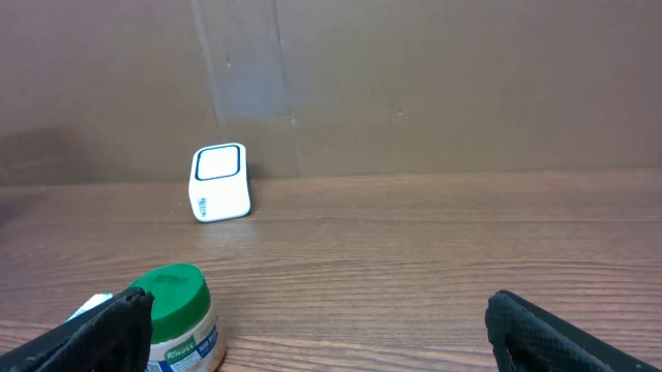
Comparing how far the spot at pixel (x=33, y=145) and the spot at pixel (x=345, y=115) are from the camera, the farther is the spot at pixel (x=33, y=145).
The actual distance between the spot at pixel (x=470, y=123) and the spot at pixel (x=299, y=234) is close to 14 inches.
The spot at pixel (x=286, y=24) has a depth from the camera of 22 inches.
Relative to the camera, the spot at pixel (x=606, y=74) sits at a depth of 20 inches.
